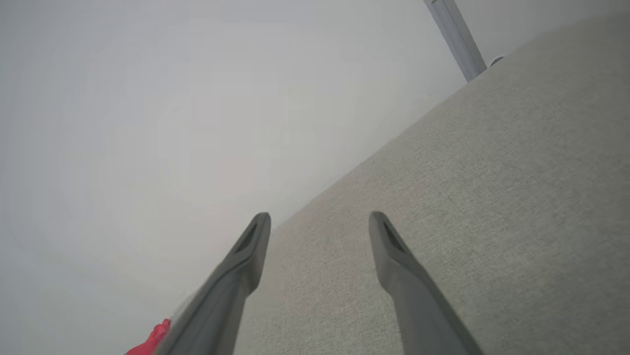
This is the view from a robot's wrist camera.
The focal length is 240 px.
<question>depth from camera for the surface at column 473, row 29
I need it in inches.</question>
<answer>Approximately 20 inches</answer>
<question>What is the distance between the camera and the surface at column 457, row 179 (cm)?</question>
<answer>Approximately 25 centimeters</answer>
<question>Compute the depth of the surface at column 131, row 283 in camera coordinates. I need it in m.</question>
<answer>Approximately 0.78 meters</answer>
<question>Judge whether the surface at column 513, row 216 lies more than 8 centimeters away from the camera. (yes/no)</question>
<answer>Yes</answer>
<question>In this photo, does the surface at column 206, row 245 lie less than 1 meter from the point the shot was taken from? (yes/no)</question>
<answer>Yes</answer>
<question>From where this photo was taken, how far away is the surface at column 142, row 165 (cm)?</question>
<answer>Approximately 60 centimeters</answer>
